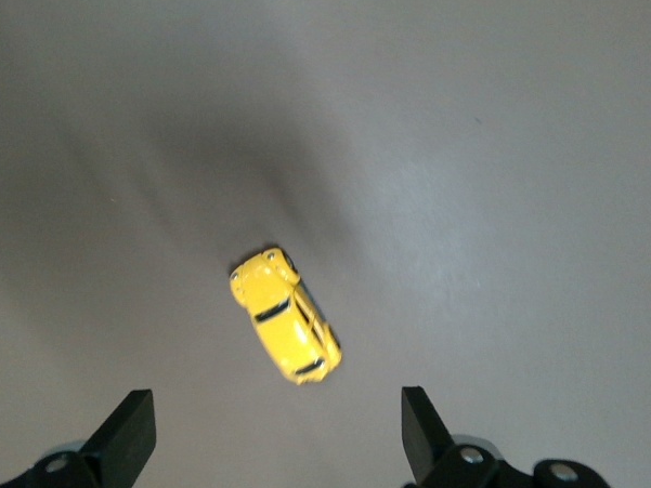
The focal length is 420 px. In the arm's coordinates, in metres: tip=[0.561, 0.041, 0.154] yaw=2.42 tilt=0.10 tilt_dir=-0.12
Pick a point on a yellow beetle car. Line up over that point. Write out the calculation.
Yellow beetle car: pixel (267, 287)
Going straight down, the gripper lands at: (305, 294)
Gap right in the picture ≈ -0.024 m
Gap up in the picture ≈ 0.009 m
Picture right, in the arm's axes = (cos(yaw), sin(yaw)) = (cos(2.42), sin(2.42)) = (-0.751, 0.661)
Picture up, in the arm's axes = (-sin(yaw), cos(yaw)) = (-0.661, -0.751)
Move = gap right × picture right + gap up × picture up = -0.024 × (-0.751, 0.661) + 0.009 × (-0.661, -0.751) = (0.012, -0.023) m
Target = tip + move = (0.561, 0.041) + (0.012, -0.023) = (0.573, 0.018) m
Length of the move = √(0.012² + (-0.023)²) = 0.026 m
Lined up before moving (within 0.02 m)? 0.026 ≥ 0.02, so no
